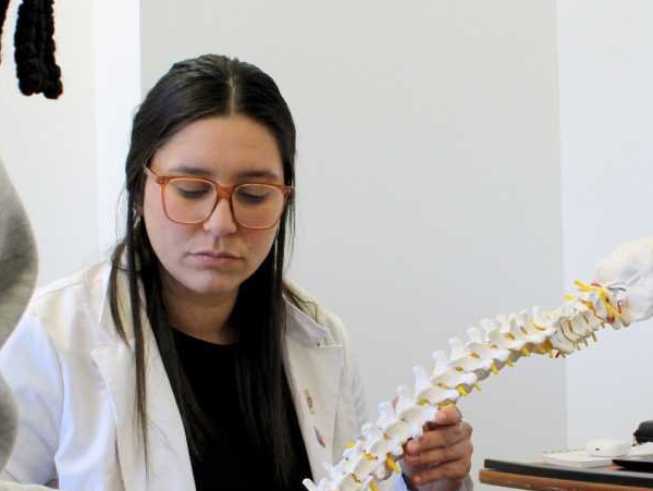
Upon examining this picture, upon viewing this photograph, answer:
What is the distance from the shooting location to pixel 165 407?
5.43ft

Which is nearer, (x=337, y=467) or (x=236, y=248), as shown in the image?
(x=337, y=467)

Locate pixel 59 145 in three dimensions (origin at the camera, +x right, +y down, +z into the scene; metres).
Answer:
(-0.49, -0.18, 2.36)

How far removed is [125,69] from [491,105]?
77cm

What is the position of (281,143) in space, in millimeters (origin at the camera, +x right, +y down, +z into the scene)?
(-63, -141, 1791)

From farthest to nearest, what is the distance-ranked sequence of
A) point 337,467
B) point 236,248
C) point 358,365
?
point 358,365 > point 236,248 > point 337,467

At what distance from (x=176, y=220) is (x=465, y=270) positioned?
0.96 metres

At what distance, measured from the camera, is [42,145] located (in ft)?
7.67

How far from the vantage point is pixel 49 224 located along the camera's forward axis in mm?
2350

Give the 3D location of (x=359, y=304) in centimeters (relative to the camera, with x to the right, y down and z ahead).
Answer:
(6, 11, 240)

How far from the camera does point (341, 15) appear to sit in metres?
2.44

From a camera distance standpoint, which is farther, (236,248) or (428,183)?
(428,183)

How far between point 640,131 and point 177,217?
46.2 inches

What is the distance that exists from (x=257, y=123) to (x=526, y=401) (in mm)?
1081

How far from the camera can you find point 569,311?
1.55 meters

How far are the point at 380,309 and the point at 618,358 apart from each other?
504 mm

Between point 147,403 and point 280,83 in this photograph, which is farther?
point 280,83

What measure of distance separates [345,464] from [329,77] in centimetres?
111

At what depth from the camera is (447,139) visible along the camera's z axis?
255 cm

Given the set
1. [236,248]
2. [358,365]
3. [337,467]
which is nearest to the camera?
[337,467]

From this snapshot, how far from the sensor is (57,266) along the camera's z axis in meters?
2.33

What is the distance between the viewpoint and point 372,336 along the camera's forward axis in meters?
2.40

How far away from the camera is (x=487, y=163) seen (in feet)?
8.53
